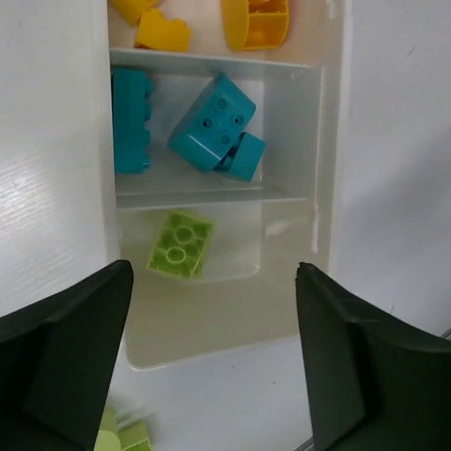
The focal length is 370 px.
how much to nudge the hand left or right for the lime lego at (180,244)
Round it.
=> The side-to-side move that centers the gripper on the lime lego at (180,244) is 1 inch left.
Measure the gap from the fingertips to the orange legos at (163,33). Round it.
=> The orange legos at (163,33) is located 6 inches from the end effector's fingertips.
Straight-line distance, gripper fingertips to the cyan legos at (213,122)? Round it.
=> The gap from the gripper tips to the cyan legos at (213,122) is around 5 inches.
